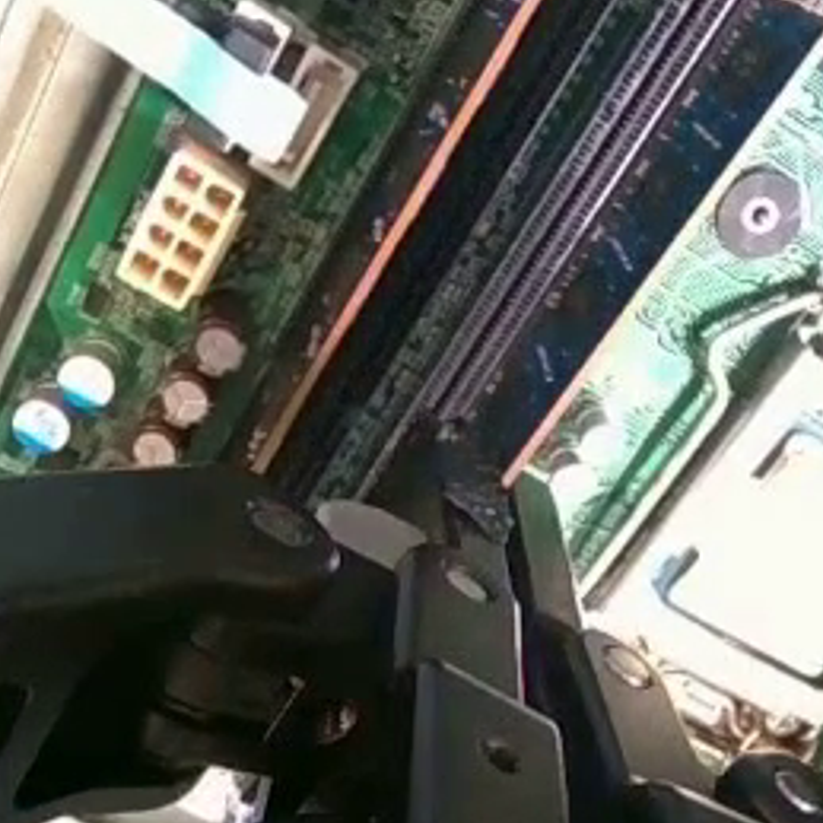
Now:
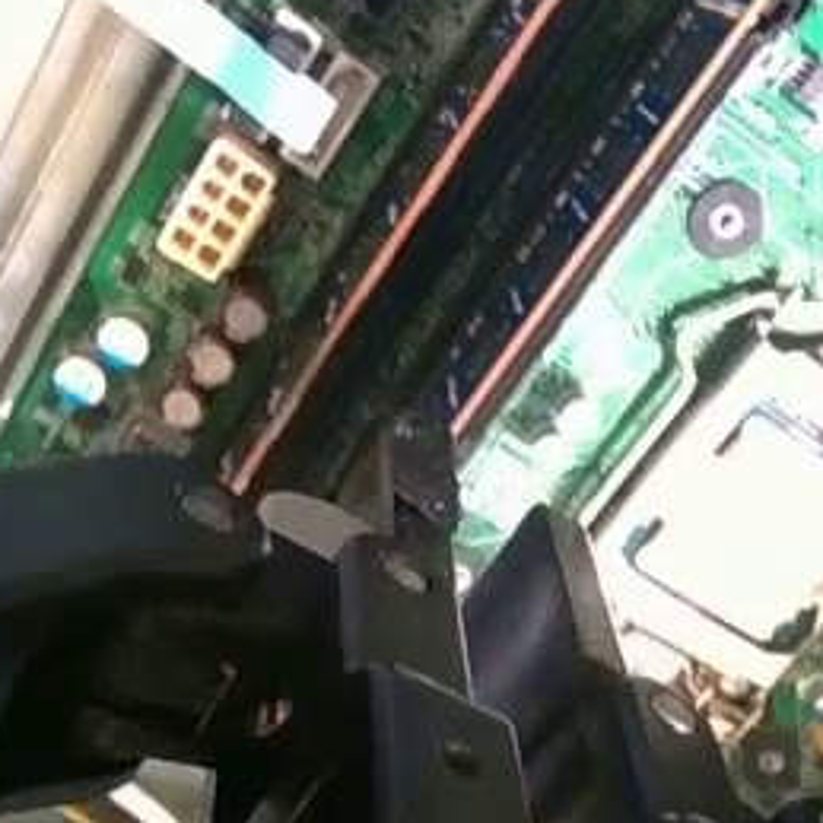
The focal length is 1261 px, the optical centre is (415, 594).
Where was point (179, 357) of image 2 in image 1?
[150, 394]
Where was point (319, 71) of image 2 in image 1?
[287, 68]
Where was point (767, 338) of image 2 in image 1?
[810, 344]
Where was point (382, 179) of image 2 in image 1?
[367, 187]
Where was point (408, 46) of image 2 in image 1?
[389, 33]
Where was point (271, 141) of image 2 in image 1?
[237, 150]
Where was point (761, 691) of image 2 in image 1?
[812, 729]
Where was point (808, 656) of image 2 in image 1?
out of view
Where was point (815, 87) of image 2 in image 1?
out of view
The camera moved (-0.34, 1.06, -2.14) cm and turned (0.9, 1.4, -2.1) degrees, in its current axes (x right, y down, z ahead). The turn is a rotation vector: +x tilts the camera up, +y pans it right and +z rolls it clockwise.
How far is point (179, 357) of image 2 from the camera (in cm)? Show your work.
In image 1: (150, 394)
Lens distortion: small
Corrected for the turn = (150, 394) rotated by (-0.9, -1.4, 2.1) degrees = (126, 403)
Parallax in x = 126 - 179 = -53 px
Pixels from centre = 126 - 415 = -289 px
Depth = (focal length × move right - pixels from centre × move ahead) / parallax = (1261 × (-0.34) - (-289) × (-2.14)) / (-53) = (-428.74 - 618.46) / (-53) = -1047.2 / (-53) = 19.8 cm
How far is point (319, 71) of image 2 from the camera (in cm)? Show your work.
In image 1: (287, 68)
Lens distortion: small
Corrected for the turn = (287, 68) rotated by (-0.9, -1.4, 2.1) degrees = (276, 85)
Parallax in x = 276 - 319 = -43 px
Pixels from centre = 276 - 415 = -139 px
Depth = (focal length × move right - pixels from centre × move ahead) / parallax = (1261 × (-0.34) - (-139) × (-2.14)) / (-43) = (-428.74 - 297.46) / (-43) = -726.2 / (-43) = 16.9 cm
